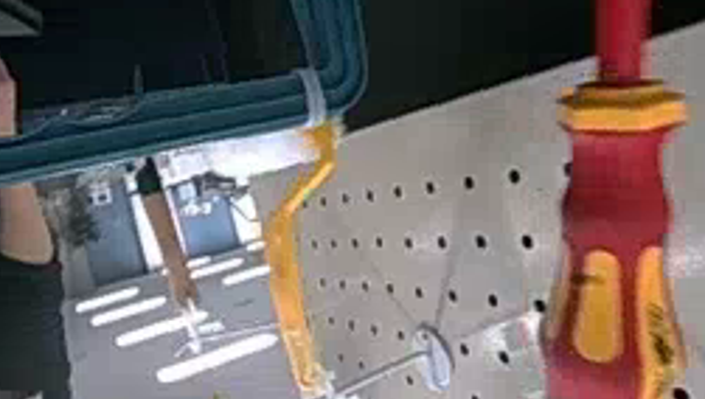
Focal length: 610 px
Query: Please estimate how far point (523,299) lies from the red-and-yellow screwdriver at (616,212). Measure in inches.
Result: 5.8 inches
Query: How much farther away does point (324,383) sit than the red-and-yellow screwdriver at (616,212) (inches)?
Result: 7.2 inches
Query: From where this photo was taken, how far away is point (523,299) (inches)?
Result: 11.0 inches
Query: What is the depth value of point (122,141) (inches)?
Result: 5.4 inches
Query: Give an estimate of the distance between point (588,88) and point (220,94). Measure in inches.
Result: 3.3 inches
